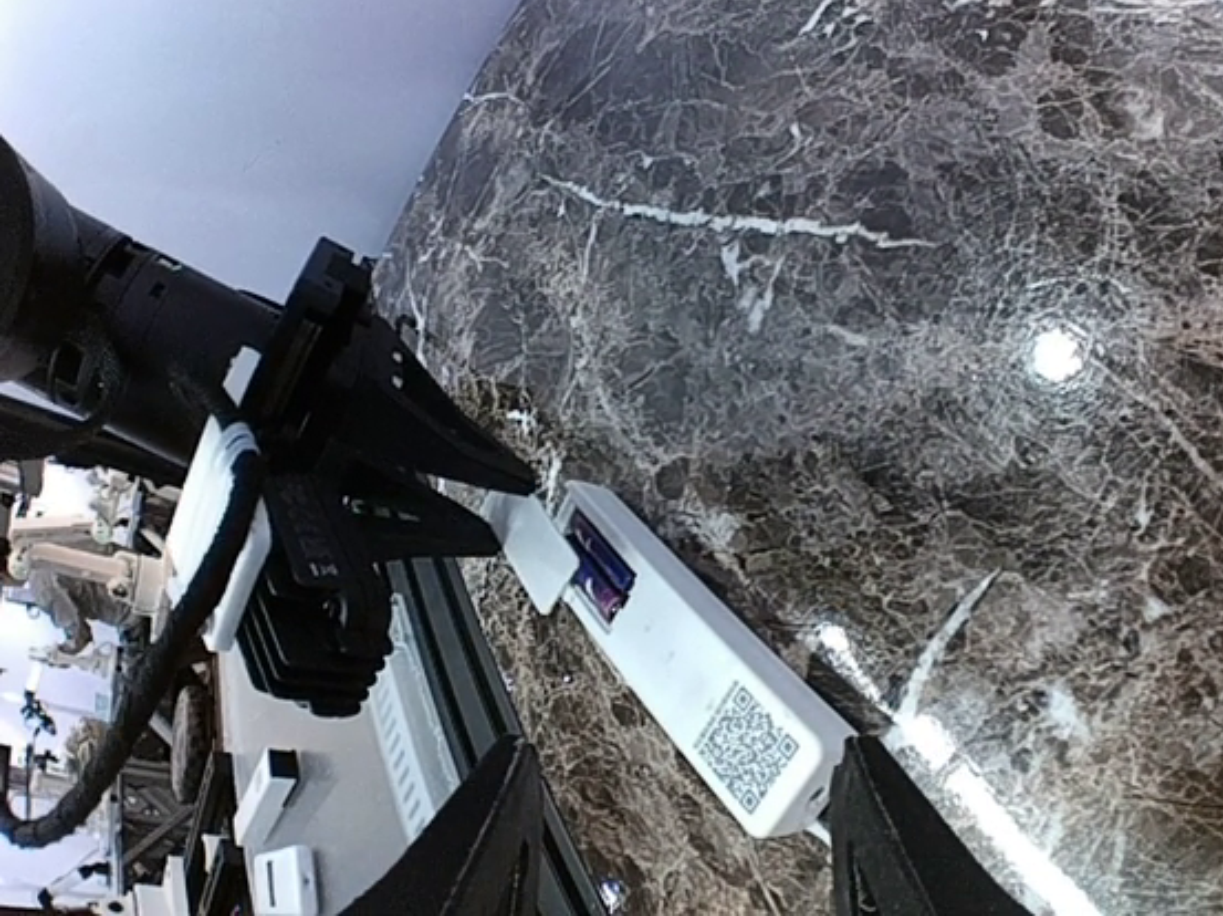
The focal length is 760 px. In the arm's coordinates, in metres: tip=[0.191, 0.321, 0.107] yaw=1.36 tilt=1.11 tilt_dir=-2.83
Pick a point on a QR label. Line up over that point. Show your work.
QR label: pixel (744, 748)
Going straight down, the gripper lands at: (991, 733)
Offset right in the picture ≈ -0.060 m
Offset up in the picture ≈ 0.000 m
Picture right, in the arm's axes = (cos(yaw), sin(yaw)) = (cos(1.36), sin(1.36)) = (0.209, 0.978)
Picture up, in the arm's axes = (-sin(yaw), cos(yaw)) = (-0.978, 0.209)
Move = offset right × picture right + offset up × picture up = -0.060 × (0.209, 0.978) + 0.000 × (-0.978, 0.209) = (-0.013, -0.059) m
New position = tip + move = (0.191, 0.321) + (-0.013, -0.059) = (0.178, 0.262) m
Length of the move = √((-0.013)² + (-0.059)²) = 0.060 m
Lined up to begin with (within 0.02 m)? 0.060 ≥ 0.02, so no
